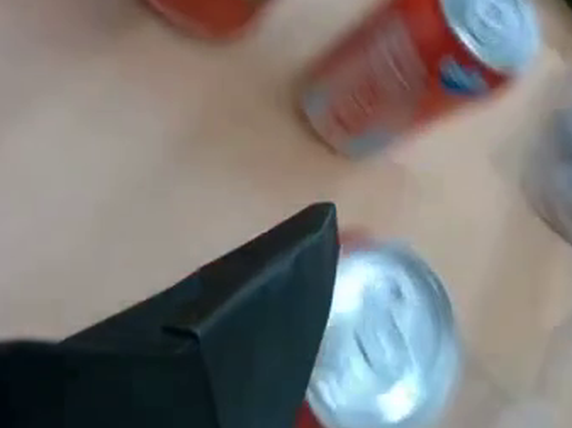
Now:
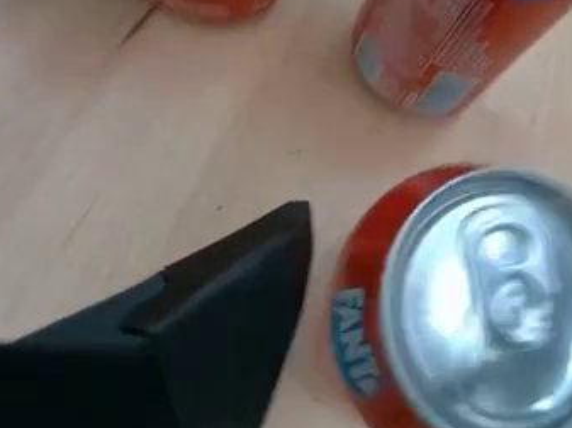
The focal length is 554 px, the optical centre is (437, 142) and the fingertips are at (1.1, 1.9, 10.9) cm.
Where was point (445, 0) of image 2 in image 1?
[391, 76]
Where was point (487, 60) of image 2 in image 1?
[409, 126]
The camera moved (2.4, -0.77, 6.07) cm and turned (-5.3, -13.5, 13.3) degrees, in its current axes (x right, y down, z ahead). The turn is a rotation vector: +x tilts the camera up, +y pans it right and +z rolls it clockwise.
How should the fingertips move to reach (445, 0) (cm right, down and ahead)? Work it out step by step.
Match in image 1: (391, 76)
Lens distortion: small
Without the rotation = (391, 76) rotated by (5.3, 13.5, -13.3) degrees = (501, 20)
Disparity in x = 501 - 445 = 56 px
Pixels from centre = 501 - 437 = 64 px
Depth = (focal length * move right - pixels from centre * move ahead) / disparity = (554 * 2.4 - 64 * 6.07) / 56 = (1329.6 - 388.48) / 56 = 941.12 / 56 = 16.8 cm
Right of the camera = (x - centre x) * depth / focal length = (445 - 437) * 16.8 / 554 = 0.2 cm
Down from the camera = (y - centre y) * depth / focal length = (0 - 142) * 16.8 / 554 = -4.3 cm
From the fingertips = (right, down, depth) - fingertips = (0.2, -4.3, 16.8) - (1.1, 1.9, 10.9) = (-0.9, -6.2, 5.9) cm
If I closed now, would that point be between the fingertips? no
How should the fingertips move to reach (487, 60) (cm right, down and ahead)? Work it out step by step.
Match in image 1: (409, 126)
Lens distortion: small
Without the rotation = (409, 126) rotated by (5.3, 13.5, -13.3) degrees = (531, 66)
Disparity in x = 531 - 487 = 44 px
Pixels from centre = 531 - 437 = 94 px
Depth = (focal length * move right - pixels from centre * move ahead) / disparity = (554 * 2.4 - 94 * 6.07) / 44 = (1329.6 - 570.58) / 44 = 759.02 / 44 = 17.3 cm
Right of the camera = (x - centre x) * depth / focal length = (487 - 437) * 17.3 / 554 = 1.6 cm
Down from the camera = (y - centre y) * depth / focal length = (60 - 142) * 17.3 / 554 = -2.6 cm
From the fingertips = (right, down, depth) - fingertips = (1.6, -2.6, 17.3) - (1.1, 1.9, 10.9) = (0.5, -4.5, 6.4) cm
If I closed now, would that point be between the fingertips? no
